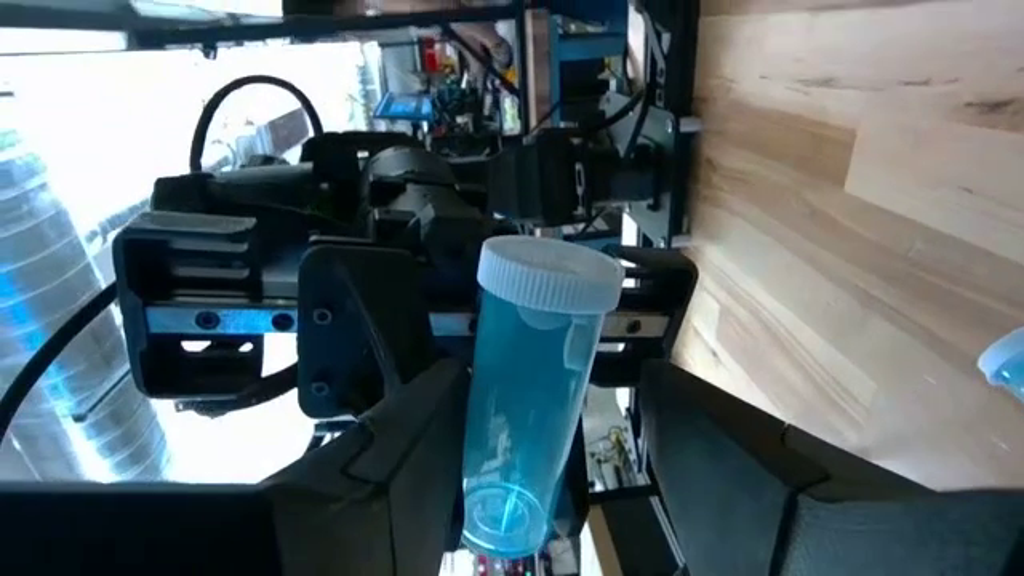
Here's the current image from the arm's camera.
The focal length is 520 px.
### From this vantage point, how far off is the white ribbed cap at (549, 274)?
8.8 cm

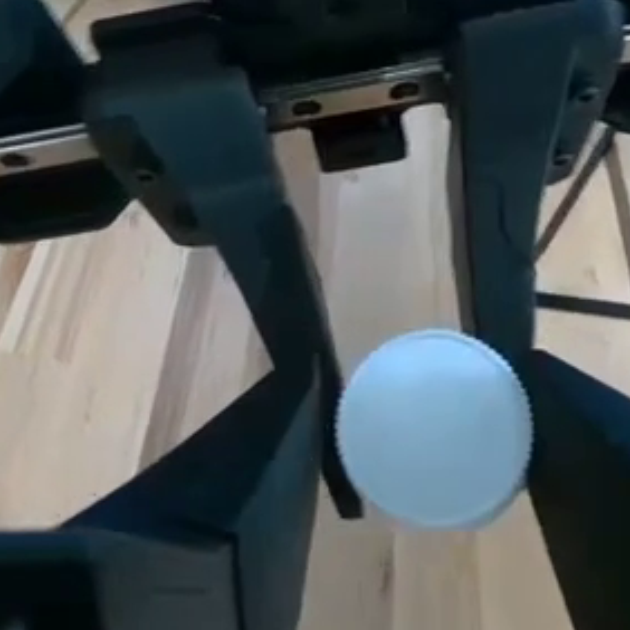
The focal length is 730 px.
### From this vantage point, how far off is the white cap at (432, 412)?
9.7 cm

